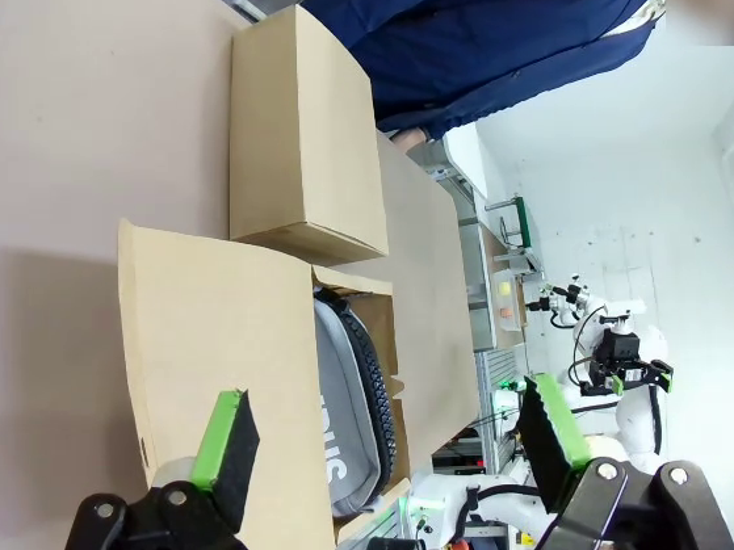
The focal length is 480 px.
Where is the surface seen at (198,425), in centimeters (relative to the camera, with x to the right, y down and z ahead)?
(-8.8, 7.9, 23.0)

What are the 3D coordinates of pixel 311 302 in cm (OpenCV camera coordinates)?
(-4.4, 2.2, 38.0)

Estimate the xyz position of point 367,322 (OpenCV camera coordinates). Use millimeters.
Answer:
(0, 56, 568)

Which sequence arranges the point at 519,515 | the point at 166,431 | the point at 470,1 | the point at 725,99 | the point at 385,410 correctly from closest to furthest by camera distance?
the point at 166,431 → the point at 385,410 → the point at 470,1 → the point at 519,515 → the point at 725,99

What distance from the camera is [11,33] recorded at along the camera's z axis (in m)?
0.227

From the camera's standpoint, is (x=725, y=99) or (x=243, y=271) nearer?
(x=243, y=271)

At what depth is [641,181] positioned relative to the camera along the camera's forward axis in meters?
3.208

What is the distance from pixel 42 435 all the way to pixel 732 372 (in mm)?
3911

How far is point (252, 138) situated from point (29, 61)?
22.2 centimetres

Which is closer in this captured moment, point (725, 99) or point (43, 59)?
point (43, 59)

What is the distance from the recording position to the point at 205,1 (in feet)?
1.382

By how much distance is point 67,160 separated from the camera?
274mm

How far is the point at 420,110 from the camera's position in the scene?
902mm

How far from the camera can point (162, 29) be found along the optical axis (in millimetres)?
365

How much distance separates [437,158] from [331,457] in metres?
1.278

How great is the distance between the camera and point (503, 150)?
11.199 ft

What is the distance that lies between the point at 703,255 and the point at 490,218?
1.991 metres

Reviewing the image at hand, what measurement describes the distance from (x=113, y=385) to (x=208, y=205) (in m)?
0.183

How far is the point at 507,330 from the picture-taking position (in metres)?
2.260

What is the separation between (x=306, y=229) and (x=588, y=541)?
1.191 feet

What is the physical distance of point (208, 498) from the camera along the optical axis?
91mm

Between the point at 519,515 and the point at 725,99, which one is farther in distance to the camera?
the point at 725,99

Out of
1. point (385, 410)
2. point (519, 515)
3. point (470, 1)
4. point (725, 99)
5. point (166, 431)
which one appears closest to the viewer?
point (166, 431)
